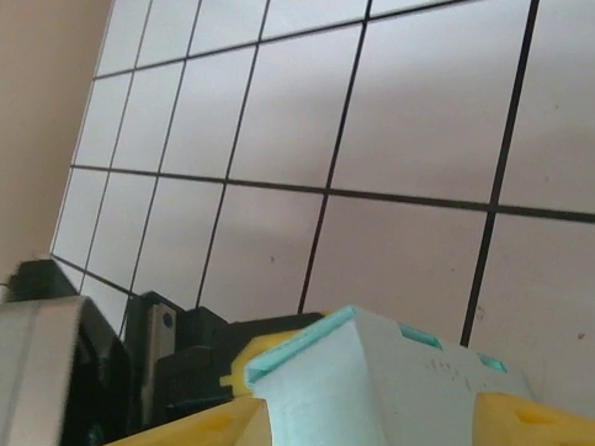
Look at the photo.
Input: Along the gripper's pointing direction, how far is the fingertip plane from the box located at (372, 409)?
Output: 0.5 in
